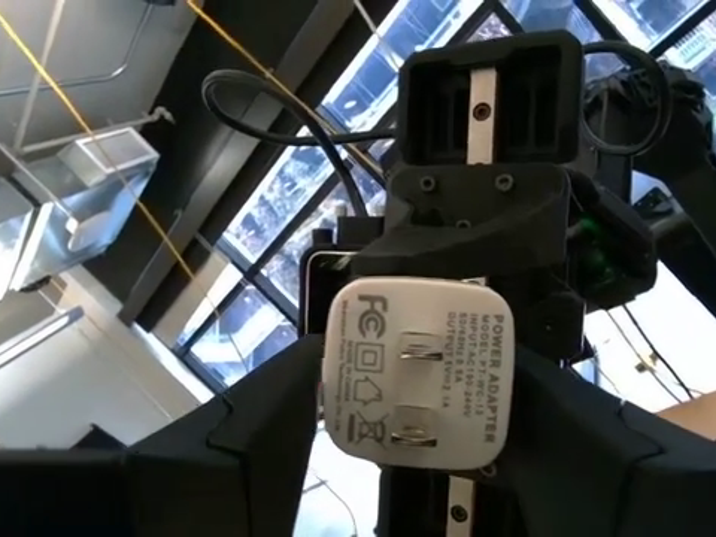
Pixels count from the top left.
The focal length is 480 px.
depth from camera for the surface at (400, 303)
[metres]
approximately 0.08 metres

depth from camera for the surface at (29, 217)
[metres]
approximately 2.77 metres

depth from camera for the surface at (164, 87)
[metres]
approximately 3.61 metres

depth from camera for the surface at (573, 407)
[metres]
approximately 0.07 metres

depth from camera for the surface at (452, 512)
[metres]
approximately 0.18 metres

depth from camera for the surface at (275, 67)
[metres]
approximately 3.33 metres

